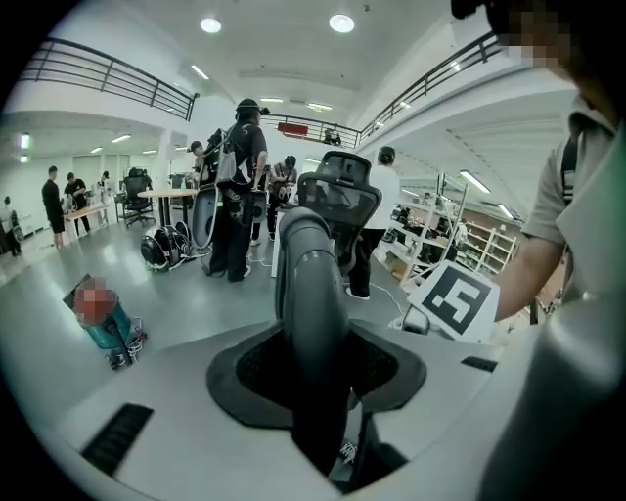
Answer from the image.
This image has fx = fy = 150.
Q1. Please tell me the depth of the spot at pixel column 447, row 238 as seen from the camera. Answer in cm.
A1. 180.7

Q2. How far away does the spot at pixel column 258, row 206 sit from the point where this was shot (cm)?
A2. 186.3

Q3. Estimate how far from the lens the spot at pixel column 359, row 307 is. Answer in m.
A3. 1.421

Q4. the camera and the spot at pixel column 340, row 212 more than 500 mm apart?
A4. Yep.

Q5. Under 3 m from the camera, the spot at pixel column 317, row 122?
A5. Nope.

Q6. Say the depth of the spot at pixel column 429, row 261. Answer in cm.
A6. 202.1

